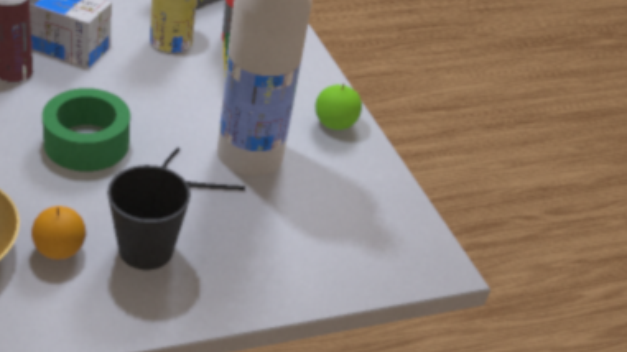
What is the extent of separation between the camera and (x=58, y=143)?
1.054 m

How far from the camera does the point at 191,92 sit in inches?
48.52

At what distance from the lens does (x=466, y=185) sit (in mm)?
2444

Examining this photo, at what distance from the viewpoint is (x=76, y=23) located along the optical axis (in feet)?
3.918

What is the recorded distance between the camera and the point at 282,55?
1.008 m

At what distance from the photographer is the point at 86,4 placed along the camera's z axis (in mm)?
1221

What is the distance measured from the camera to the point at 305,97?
126.5 cm

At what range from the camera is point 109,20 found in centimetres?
124.8
